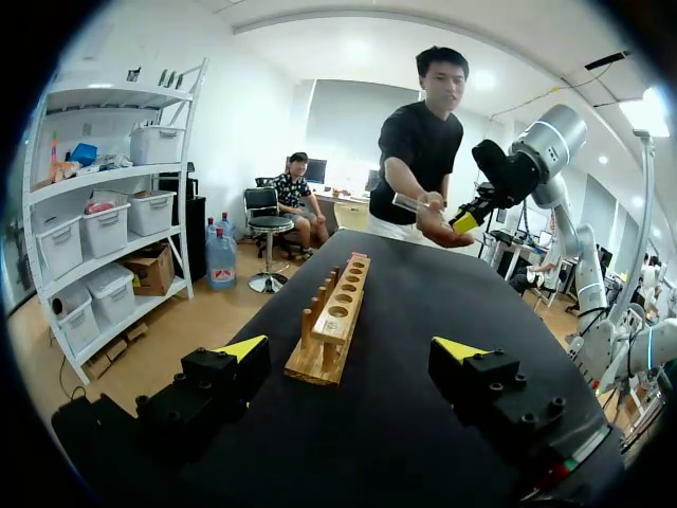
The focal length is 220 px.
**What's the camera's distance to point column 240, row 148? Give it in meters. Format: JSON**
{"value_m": 2.07}

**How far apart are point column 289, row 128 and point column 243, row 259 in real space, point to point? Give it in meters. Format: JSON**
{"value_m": 1.96}

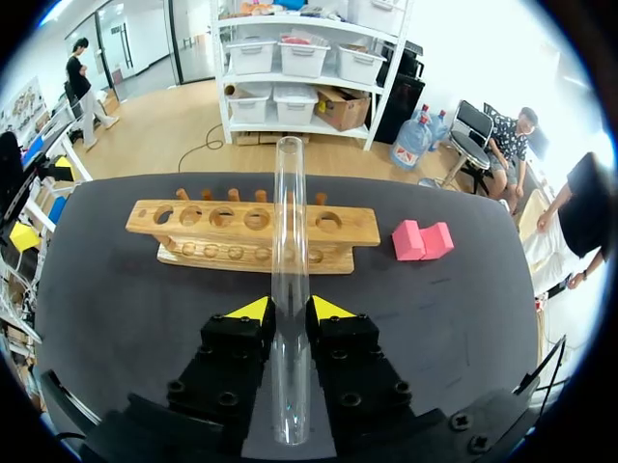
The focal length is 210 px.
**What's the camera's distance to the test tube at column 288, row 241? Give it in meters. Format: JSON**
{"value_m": 0.11}

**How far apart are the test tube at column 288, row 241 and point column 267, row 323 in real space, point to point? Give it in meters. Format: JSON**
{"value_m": 0.04}

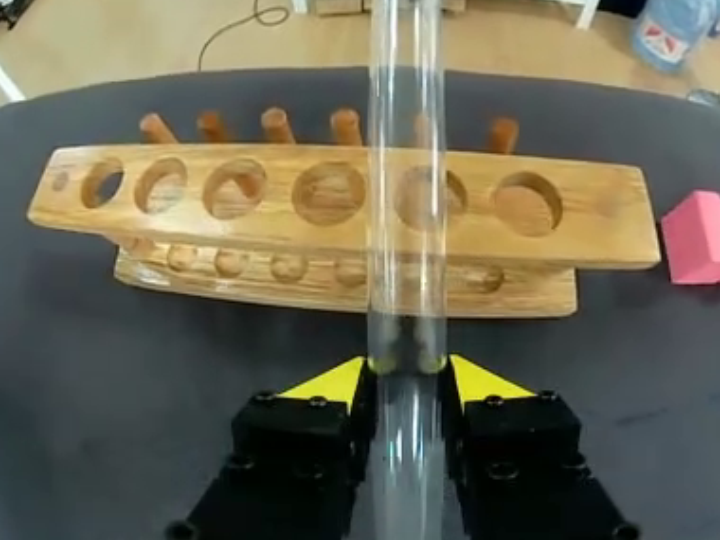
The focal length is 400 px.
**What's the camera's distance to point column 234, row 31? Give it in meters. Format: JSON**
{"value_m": 1.34}

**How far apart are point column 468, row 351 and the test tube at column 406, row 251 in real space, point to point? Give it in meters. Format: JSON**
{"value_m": 0.10}

